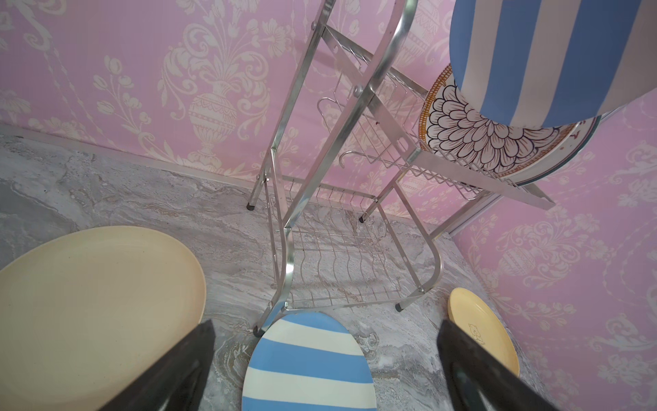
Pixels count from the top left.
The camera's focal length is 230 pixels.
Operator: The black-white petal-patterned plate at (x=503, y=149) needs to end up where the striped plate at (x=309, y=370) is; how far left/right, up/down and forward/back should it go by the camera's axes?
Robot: left by 10.7 inches, down by 11.9 inches and forward by 0.8 inches
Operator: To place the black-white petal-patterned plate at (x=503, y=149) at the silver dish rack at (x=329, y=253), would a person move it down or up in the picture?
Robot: down
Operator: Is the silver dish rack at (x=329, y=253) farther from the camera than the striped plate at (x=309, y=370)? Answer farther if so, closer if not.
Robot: farther
